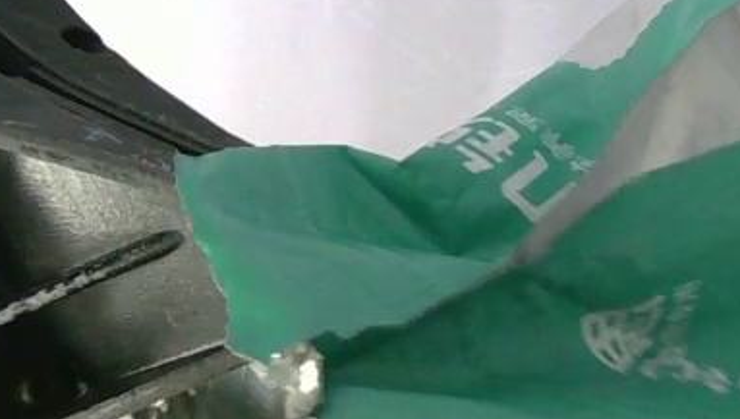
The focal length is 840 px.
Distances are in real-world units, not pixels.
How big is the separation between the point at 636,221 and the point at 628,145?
1.5 centimetres

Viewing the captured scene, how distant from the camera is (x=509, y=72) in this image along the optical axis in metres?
0.588

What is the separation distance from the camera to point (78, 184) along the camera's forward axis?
0.153m

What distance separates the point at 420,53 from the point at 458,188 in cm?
48.4

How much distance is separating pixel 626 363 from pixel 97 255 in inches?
3.90

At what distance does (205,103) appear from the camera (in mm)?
615

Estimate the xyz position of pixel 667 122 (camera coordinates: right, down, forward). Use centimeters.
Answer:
(4.4, -1.3, 11.9)

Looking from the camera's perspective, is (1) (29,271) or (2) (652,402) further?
(1) (29,271)

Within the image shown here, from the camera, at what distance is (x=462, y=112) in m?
0.609

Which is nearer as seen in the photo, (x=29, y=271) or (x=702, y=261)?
(x=702, y=261)

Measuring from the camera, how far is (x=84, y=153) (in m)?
0.146

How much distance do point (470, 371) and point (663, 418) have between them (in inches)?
0.96

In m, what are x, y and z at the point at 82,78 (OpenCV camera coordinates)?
(-0.050, -0.024, 0.167)

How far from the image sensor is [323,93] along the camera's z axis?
0.606m

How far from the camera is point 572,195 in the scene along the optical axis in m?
0.104

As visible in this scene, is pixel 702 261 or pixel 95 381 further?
pixel 95 381

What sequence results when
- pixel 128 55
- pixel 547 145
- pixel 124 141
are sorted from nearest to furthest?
pixel 547 145
pixel 124 141
pixel 128 55

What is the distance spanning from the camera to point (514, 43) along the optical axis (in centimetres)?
57.6

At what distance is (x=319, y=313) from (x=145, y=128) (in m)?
0.082

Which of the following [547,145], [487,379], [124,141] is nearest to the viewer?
[487,379]

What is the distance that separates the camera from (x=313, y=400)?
0.083 m

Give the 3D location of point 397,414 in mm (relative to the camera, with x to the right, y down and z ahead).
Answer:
(3, 20, 82)
